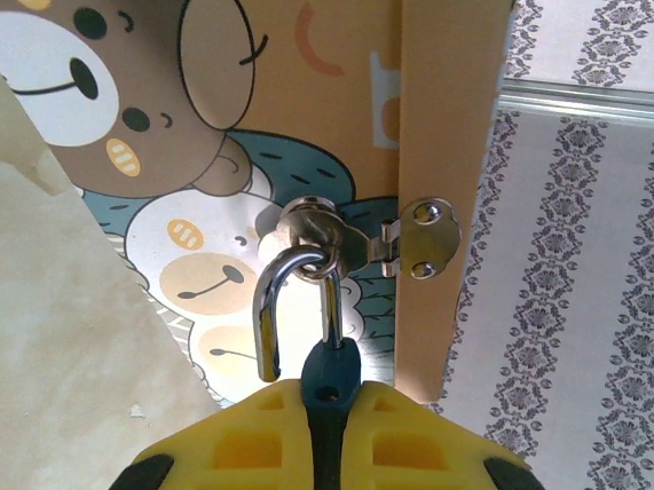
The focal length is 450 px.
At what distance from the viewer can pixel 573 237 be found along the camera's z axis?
0.685 metres

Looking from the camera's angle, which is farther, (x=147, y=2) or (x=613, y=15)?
(x=613, y=15)

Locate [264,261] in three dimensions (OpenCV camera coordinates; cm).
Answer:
(-1.4, 0.4, 10.4)

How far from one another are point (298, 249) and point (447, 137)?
35mm

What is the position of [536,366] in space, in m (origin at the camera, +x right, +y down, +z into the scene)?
(0.303, 0.177, 0.651)

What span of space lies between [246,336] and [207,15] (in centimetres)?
9.2

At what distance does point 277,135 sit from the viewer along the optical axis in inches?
2.96

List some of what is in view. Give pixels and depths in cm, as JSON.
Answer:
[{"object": "padlock", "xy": [331, 380], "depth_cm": 8.5}]

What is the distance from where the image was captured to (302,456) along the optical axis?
64mm

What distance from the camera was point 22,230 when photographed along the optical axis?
12.7cm

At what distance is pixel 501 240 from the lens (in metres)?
0.715

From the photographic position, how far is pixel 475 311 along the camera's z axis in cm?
69.5

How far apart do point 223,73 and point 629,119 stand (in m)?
0.820

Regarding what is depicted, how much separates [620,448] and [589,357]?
119 millimetres

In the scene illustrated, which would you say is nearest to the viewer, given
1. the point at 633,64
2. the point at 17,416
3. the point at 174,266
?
the point at 174,266

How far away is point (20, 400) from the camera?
139 millimetres

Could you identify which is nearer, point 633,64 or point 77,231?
point 77,231

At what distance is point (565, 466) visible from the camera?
1.990 feet
